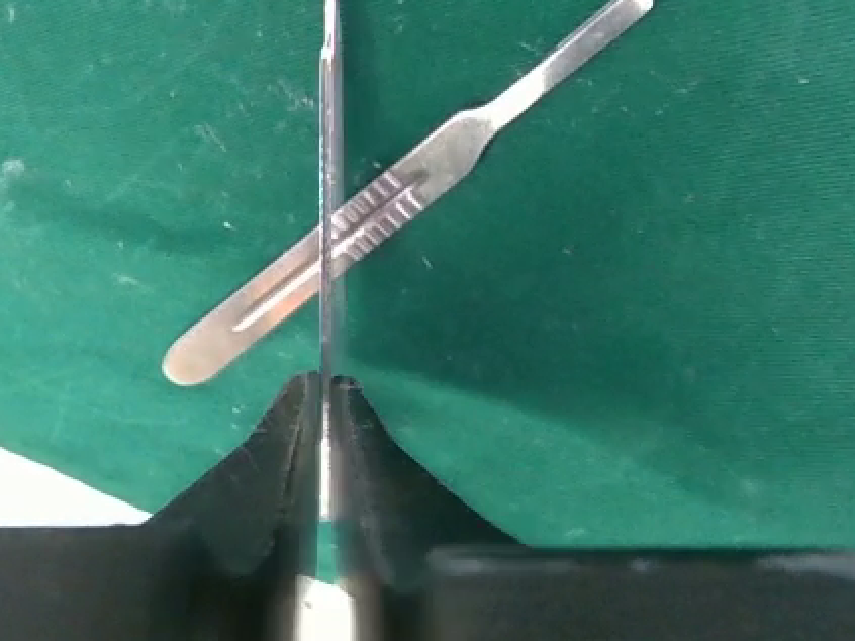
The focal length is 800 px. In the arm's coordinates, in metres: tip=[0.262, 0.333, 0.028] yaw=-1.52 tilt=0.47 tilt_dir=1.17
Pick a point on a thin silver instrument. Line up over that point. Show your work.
Thin silver instrument: at (399, 195)
Spot straight below the gripper: (350, 352)
Offset right in the image: about 0.008 m
Offset up in the image: about 0.039 m
Image right, in the arm's axes = (cos(yaw), sin(yaw)) = (cos(-1.52), sin(-1.52)) = (0.051, -0.999)
Image up, in the arm's axes = (-sin(yaw), cos(yaw)) = (0.999, 0.051)
Move = offset right * image right + offset up * image up = 0.008 * (0.051, -0.999) + 0.039 * (0.999, 0.051) = (0.039, -0.006) m
Goal = tip + move = (0.262, 0.333) + (0.039, -0.006) = (0.301, 0.327) m
Distance to move = sqrt(0.039^2 + (-0.006)^2) = 0.039 m
Lined up to begin with (within 0.02 m)? 0.039 >= 0.02, so no
